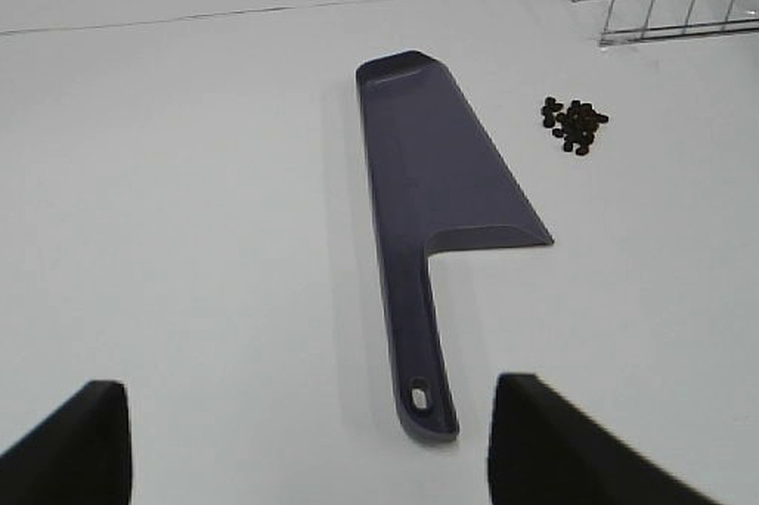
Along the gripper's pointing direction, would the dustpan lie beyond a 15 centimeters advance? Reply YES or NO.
YES.
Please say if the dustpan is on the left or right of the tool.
Right.
